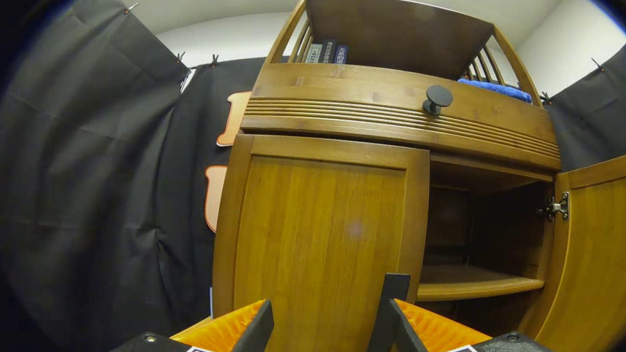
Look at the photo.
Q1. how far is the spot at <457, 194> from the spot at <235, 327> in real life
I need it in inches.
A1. It comes to 25.9 in.

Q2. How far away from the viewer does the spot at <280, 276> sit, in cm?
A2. About 26.3 cm from the camera.

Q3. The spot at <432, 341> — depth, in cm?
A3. 7.2 cm, roughly.

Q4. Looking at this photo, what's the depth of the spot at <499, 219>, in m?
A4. Roughly 0.420 m.

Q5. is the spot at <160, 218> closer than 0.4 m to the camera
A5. no

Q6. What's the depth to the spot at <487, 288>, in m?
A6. It's 0.248 m away.

